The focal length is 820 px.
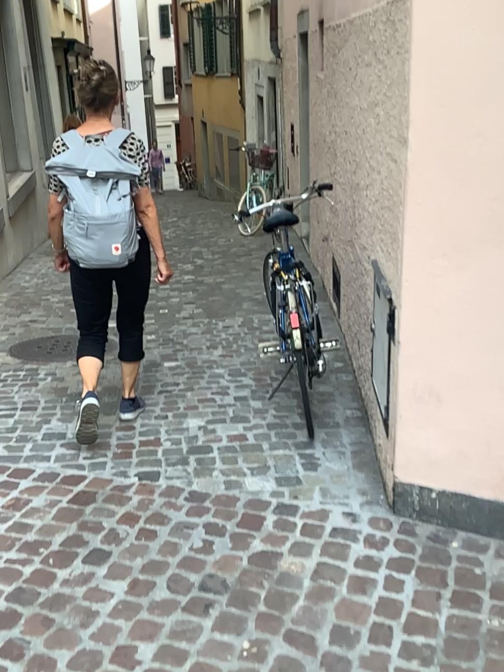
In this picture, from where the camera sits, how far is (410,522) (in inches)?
109

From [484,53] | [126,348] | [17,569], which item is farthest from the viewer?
[126,348]

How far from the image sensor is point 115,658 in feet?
7.15

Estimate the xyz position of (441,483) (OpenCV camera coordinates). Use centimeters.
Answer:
(65, 51, 284)

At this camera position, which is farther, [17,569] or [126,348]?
[126,348]

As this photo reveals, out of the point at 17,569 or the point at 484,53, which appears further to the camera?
the point at 17,569

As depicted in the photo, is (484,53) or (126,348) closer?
(484,53)

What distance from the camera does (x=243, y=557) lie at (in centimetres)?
261

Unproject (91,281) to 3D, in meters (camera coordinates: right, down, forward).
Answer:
(-0.69, -0.23, 3.52)

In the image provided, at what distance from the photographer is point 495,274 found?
8.26 ft

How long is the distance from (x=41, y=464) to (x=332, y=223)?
2.06 metres

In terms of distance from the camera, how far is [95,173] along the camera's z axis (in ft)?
10.5

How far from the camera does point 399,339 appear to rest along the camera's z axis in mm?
2701

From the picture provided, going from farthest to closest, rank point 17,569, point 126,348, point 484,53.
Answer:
point 126,348
point 17,569
point 484,53

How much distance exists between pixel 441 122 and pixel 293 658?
1569 millimetres

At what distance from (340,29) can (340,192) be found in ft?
2.62

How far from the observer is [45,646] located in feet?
7.25

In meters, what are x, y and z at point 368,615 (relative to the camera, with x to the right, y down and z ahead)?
(0.33, 0.79, 2.35)

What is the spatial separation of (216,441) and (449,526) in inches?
41.6

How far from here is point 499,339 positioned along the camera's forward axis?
101 inches

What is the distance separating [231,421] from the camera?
3605 millimetres

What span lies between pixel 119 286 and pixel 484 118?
176cm

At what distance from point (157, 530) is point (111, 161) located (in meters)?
1.43
